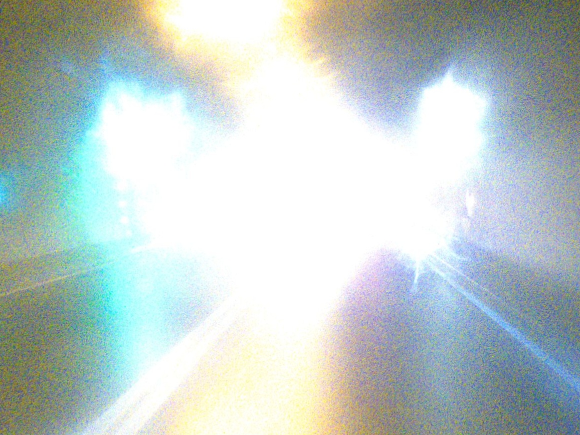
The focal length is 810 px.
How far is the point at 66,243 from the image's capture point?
65.4 feet

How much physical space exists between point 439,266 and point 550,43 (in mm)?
5730

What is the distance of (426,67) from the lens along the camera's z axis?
76.6ft

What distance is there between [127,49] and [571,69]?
1089 centimetres

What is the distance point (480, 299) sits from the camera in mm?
11637

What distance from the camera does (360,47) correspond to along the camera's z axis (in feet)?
67.9

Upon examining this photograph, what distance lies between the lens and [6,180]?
54.9ft

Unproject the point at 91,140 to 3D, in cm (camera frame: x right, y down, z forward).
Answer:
(-527, -196, 2211)

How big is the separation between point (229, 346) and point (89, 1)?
905 centimetres

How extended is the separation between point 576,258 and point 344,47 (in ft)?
31.9

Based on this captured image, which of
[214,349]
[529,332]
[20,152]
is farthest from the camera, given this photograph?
[20,152]

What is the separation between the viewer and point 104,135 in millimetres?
22933

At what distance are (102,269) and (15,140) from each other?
3137 mm

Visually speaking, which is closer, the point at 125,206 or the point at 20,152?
the point at 20,152

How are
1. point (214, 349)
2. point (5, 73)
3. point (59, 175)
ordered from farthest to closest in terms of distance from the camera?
1. point (59, 175)
2. point (5, 73)
3. point (214, 349)

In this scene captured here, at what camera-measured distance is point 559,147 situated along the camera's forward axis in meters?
13.7

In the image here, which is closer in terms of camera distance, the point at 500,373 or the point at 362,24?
the point at 500,373

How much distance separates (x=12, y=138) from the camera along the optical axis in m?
16.8

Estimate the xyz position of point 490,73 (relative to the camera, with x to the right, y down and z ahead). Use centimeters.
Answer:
(456, -314, 1809)

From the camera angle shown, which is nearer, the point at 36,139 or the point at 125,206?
the point at 36,139

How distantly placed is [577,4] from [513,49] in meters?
4.16

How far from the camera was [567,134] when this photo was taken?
1311cm

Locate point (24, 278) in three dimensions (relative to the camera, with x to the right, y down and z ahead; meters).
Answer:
(-4.39, 0.96, 13.97)
